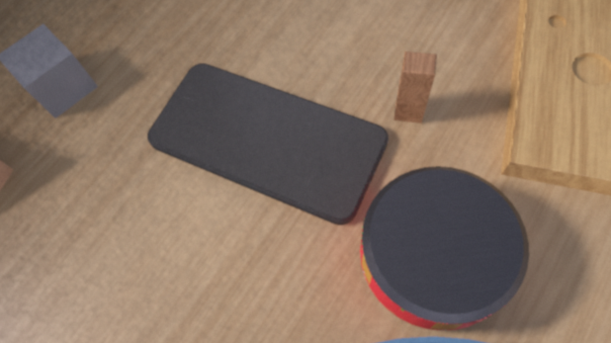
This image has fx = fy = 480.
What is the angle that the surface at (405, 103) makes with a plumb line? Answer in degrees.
0 degrees
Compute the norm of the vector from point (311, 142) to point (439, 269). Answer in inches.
4.5 inches
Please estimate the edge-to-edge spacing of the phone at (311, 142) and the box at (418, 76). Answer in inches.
0.4 inches
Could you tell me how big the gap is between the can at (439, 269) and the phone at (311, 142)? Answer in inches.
0.3 inches
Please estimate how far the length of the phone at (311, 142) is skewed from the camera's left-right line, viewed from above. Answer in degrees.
25 degrees
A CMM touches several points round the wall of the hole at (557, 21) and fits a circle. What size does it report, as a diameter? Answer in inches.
0.4 inches
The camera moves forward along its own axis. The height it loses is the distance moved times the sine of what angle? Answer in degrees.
64 degrees
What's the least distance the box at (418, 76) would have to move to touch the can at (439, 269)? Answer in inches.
1.8 inches
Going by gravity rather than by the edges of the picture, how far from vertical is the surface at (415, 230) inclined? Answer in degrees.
90 degrees
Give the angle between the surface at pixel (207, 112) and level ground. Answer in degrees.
0 degrees
